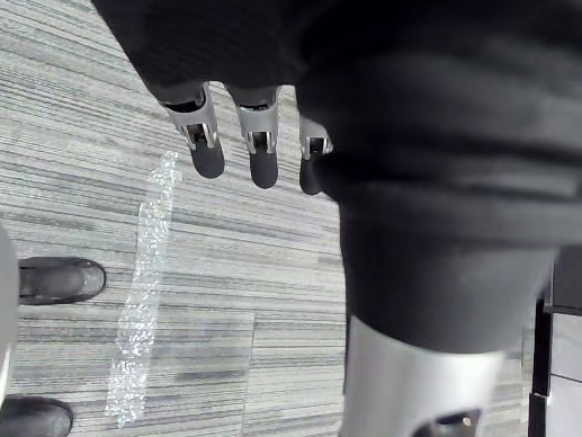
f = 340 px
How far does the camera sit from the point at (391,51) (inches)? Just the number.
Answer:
1.9
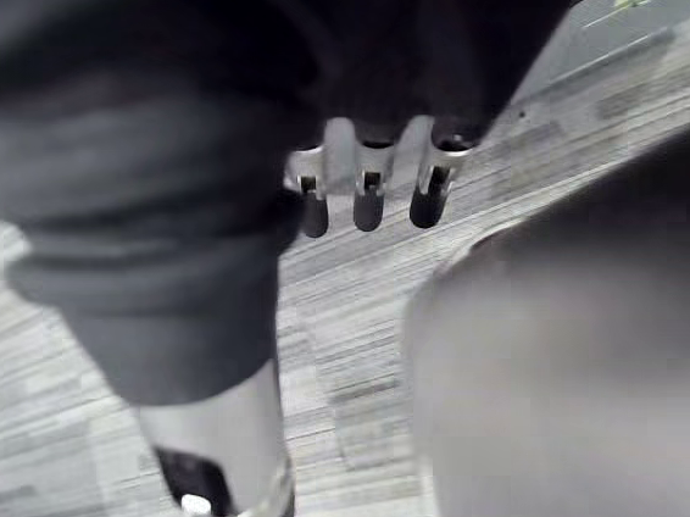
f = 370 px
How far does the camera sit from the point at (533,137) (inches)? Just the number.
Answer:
22.2
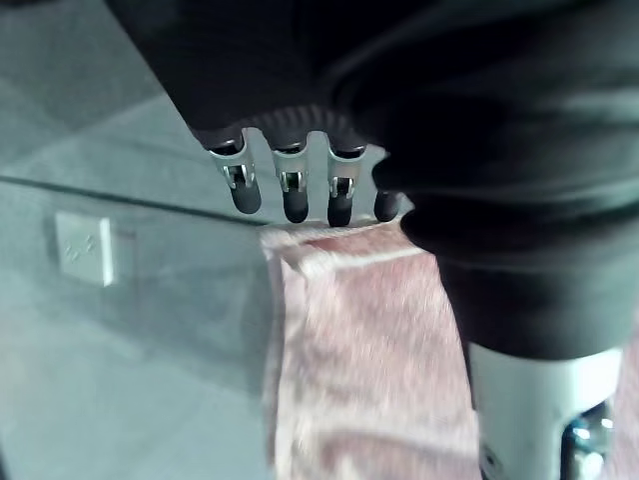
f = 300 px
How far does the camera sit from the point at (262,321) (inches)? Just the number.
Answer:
12.4
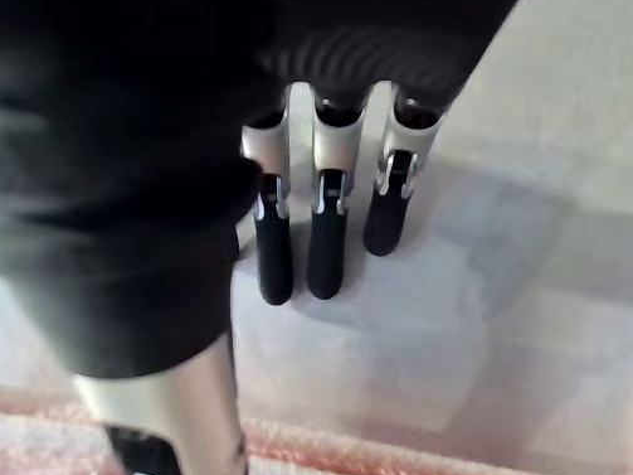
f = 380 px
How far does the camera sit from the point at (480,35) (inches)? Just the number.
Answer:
2.7
